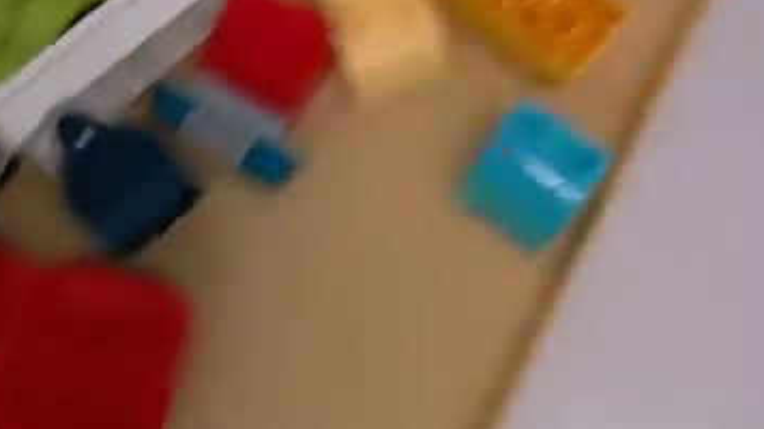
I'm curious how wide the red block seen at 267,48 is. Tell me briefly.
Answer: About 1.4 inches across.
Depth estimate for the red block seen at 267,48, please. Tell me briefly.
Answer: Roughly 9.8 inches from the viewpoint.
